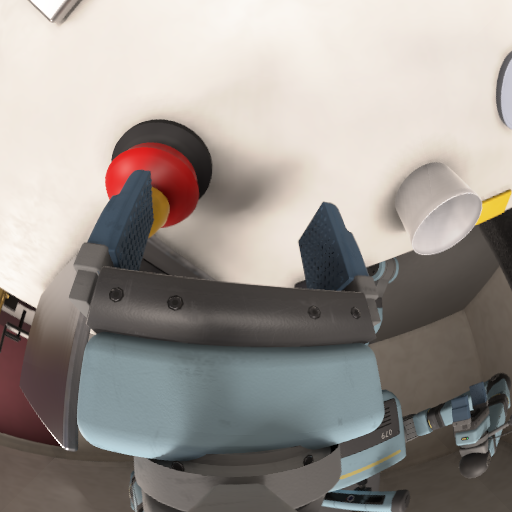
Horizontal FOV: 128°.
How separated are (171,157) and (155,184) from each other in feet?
0.079

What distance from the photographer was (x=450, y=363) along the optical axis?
10.875 feet

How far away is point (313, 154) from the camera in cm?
20.0

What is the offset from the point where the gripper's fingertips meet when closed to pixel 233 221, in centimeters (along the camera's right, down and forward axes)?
(-1.5, -1.4, 14.2)

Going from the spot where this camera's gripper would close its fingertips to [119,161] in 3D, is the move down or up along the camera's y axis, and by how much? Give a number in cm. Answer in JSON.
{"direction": "up", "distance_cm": 4.6}

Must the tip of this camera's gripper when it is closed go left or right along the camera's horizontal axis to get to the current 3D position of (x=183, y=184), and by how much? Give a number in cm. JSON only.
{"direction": "left", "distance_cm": 4.4}

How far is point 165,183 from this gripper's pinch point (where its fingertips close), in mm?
72

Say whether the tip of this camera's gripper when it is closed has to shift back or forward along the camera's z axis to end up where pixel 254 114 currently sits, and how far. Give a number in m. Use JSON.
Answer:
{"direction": "forward", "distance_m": 0.038}

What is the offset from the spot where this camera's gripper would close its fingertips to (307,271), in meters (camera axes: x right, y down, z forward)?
(0.043, 0.036, 0.005)

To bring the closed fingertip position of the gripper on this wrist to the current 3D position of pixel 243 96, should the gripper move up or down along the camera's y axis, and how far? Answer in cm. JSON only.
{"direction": "up", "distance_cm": 10.1}

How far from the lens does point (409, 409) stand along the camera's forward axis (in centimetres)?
333.0

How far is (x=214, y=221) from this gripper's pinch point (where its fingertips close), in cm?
14.6

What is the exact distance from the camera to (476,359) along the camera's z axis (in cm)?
296.0

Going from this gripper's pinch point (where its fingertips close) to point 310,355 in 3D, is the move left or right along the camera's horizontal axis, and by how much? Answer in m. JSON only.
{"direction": "right", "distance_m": 0.028}

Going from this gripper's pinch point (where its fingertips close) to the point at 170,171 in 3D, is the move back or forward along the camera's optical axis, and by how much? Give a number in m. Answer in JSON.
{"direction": "forward", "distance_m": 0.028}

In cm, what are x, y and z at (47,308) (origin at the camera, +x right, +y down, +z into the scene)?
(-35.1, 8.8, 26.4)

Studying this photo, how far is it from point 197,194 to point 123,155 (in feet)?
0.232

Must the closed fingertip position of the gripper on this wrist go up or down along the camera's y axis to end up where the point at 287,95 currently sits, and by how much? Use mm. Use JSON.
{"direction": "up", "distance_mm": 103}

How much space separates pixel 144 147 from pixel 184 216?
72mm

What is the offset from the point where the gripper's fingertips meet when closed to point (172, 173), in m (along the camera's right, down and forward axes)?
(-0.051, -0.036, 0.029)
